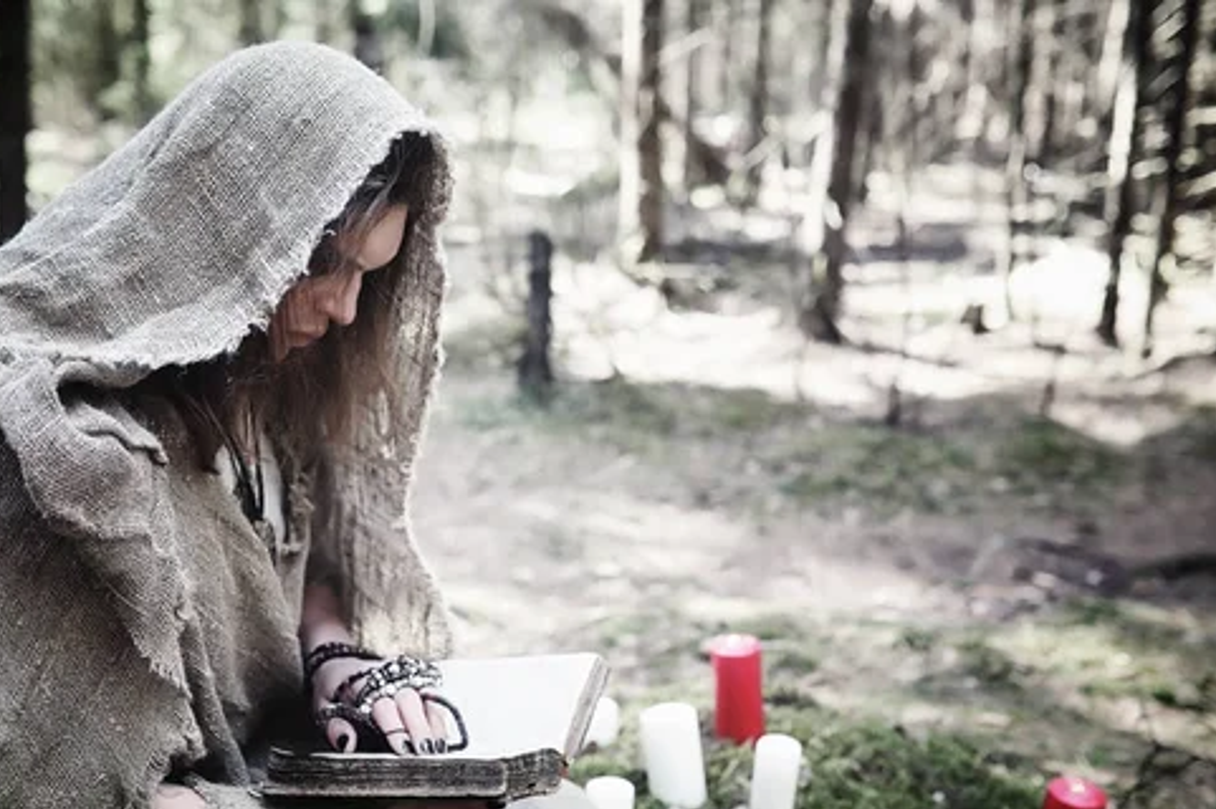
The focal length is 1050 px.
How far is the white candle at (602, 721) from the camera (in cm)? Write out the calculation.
Opposite edges: (613, 698), (598, 747)
True size ≈ 16.0 cm
Apparent size = √((613 − 598)² + (747 − 698)²) = 51 px
Depth = focal length × true size / apparent size = 1050 × 16.0 / 51 = 329.4 cm
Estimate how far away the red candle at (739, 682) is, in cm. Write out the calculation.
Opposite edges: (732, 633), (741, 744)
True size ≈ 35.1 cm
Apparent size = √((741 − 732)² + (744 − 633)²) = 111 px
Depth = focal length × true size / apparent size = 1050 × 35.1 / 111 = 332.0 cm
